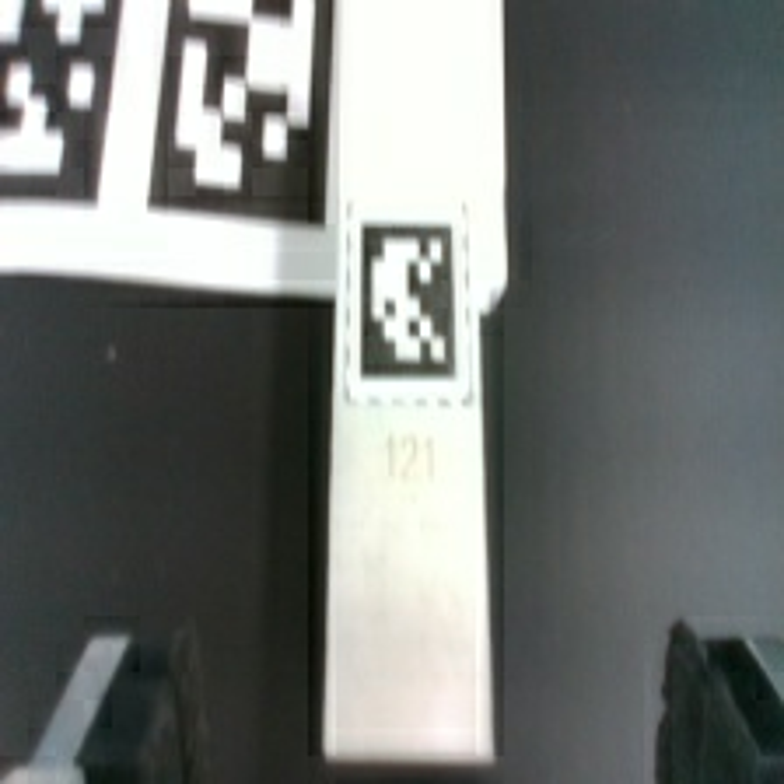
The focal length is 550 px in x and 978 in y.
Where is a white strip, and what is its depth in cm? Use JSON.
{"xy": [131, 127], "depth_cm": 15.6}
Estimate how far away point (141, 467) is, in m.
0.14
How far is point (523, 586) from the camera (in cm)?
13.6
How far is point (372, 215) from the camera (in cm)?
12.0
